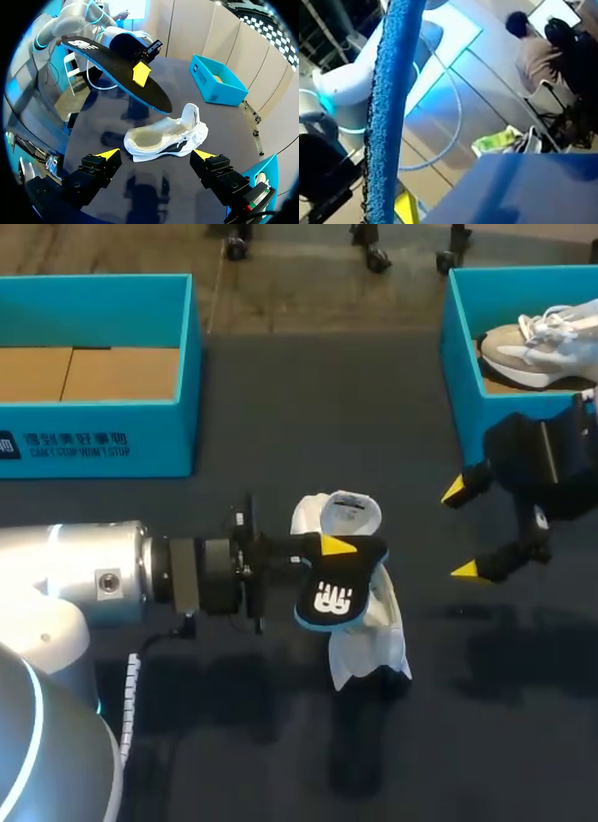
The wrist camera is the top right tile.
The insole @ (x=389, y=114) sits 5.6 cm from the camera.
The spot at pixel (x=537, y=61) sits 183.1 cm from the camera.
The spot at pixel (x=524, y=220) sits 42.4 cm from the camera.
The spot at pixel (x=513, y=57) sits 222.5 cm from the camera.
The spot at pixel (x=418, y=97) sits 196.0 cm from the camera.
